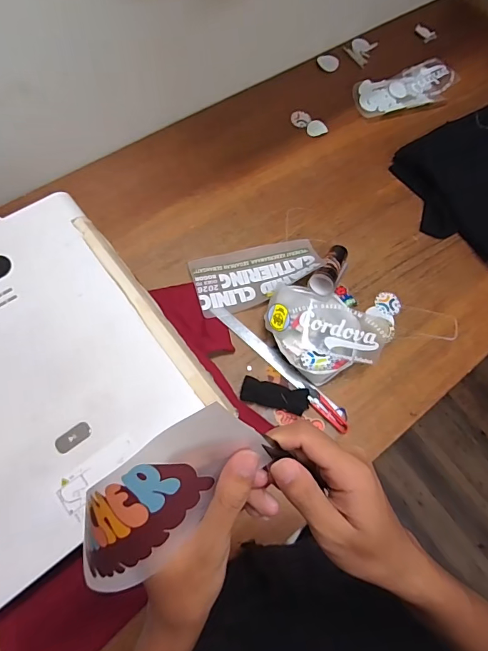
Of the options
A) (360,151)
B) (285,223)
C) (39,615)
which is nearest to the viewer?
(39,615)

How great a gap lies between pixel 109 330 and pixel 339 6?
114.1 cm

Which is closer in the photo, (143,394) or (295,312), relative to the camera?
(143,394)

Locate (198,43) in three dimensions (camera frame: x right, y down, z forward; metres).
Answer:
(-0.107, -0.667, 0.950)

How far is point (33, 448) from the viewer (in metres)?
0.549

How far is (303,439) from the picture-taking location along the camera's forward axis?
0.253 meters

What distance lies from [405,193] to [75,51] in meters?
0.817

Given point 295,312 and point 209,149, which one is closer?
point 295,312

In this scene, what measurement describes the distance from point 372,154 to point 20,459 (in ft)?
3.326

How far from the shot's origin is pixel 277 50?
1077 millimetres

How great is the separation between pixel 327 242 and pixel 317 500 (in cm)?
74.9

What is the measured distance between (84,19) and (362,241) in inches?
29.63

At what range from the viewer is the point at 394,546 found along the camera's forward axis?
25.9 cm

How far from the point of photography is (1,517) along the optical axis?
0.514m

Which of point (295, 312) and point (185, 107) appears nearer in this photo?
point (295, 312)

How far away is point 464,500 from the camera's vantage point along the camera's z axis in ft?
4.900

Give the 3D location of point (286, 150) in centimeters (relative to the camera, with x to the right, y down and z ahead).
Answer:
(10.8, -44.5, 102.7)

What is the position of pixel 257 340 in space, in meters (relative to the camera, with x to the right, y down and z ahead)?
(0.028, 0.031, 0.819)

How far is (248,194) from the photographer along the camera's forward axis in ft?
3.148

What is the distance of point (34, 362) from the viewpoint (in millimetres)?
599

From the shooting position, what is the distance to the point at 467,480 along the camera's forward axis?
151.7 centimetres

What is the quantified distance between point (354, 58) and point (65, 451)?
50.39 inches

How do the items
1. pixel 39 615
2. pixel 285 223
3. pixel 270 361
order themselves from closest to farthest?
pixel 39 615 → pixel 270 361 → pixel 285 223
